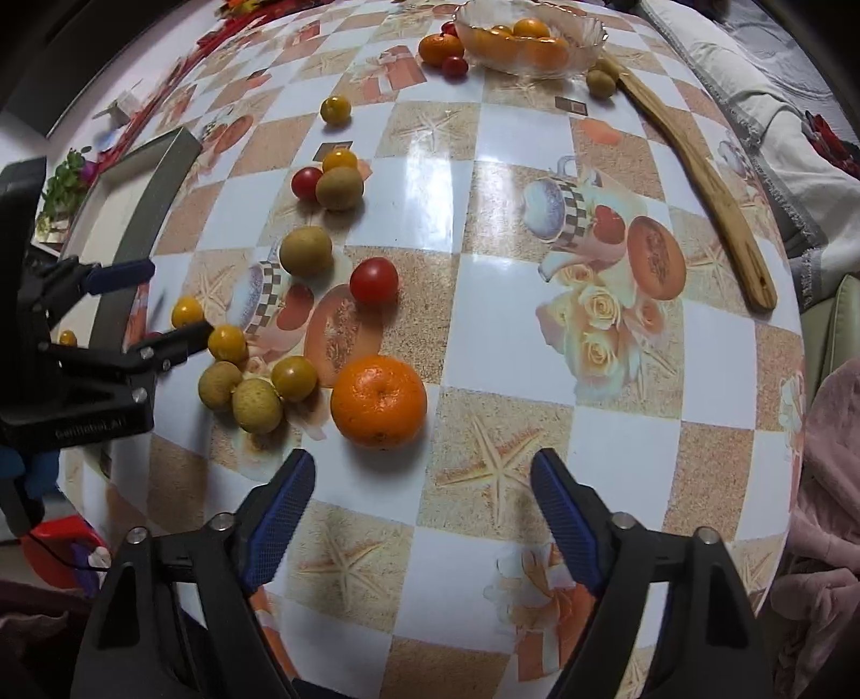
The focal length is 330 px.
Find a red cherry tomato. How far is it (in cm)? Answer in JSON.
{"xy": [374, 280], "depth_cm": 14.3}
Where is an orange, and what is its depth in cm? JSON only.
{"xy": [377, 394], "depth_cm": 12.1}
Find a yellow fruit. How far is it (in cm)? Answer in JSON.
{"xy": [294, 375], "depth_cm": 14.3}
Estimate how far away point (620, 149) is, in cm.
15.7
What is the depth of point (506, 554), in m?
0.131
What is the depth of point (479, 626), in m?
0.125
